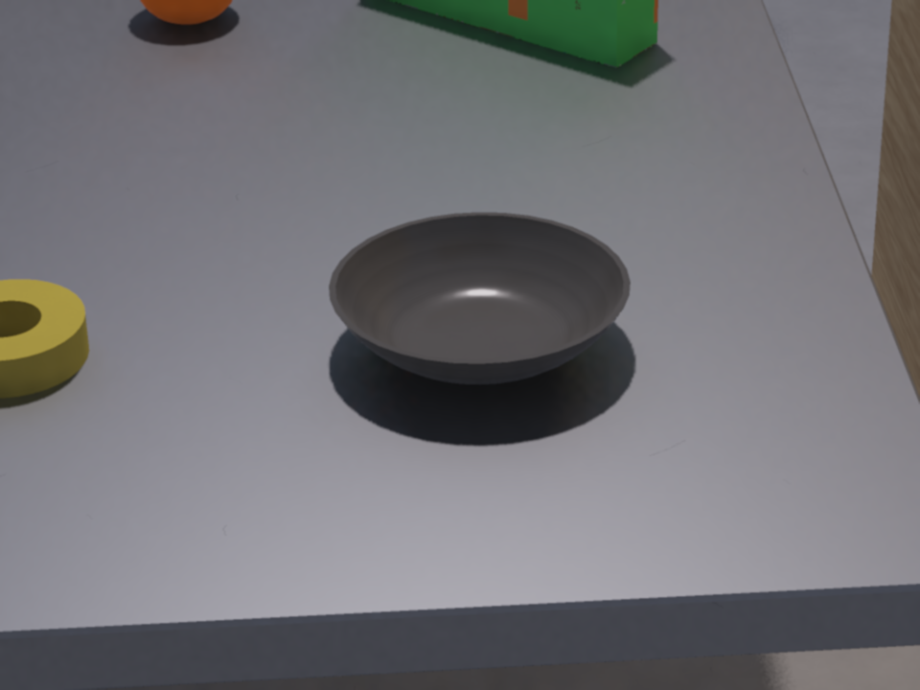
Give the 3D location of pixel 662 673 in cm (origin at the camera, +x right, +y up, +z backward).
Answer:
(16.5, -26.8, -206.2)

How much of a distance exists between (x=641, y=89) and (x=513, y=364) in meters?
0.329

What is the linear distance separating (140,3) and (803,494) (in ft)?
1.957

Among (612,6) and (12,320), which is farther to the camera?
(612,6)

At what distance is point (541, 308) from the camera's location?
44.94 inches

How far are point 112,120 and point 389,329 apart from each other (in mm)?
273

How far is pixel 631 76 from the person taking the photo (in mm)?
1356

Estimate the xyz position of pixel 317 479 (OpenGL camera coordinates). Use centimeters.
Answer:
(-5.8, -5.5, -103.6)

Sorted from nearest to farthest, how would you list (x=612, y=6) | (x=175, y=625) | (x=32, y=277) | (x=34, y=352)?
(x=175, y=625), (x=34, y=352), (x=32, y=277), (x=612, y=6)

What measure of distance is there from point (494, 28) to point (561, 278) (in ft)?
0.981

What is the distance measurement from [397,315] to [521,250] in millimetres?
68

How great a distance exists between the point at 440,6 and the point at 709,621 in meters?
0.553

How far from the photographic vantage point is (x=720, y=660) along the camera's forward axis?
2.074m

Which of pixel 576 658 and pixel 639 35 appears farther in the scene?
pixel 639 35

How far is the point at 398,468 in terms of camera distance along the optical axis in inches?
41.03

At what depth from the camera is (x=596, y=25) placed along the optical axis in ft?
4.458

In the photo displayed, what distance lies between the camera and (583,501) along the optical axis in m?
1.019

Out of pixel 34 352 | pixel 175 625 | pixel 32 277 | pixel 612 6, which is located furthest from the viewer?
pixel 612 6

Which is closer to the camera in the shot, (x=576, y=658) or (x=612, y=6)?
(x=576, y=658)

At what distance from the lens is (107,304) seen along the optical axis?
1.161 m

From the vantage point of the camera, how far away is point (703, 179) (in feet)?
4.112

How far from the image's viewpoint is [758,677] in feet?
6.742

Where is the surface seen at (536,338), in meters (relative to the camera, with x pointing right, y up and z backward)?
(0.034, 0.003, -1.120)
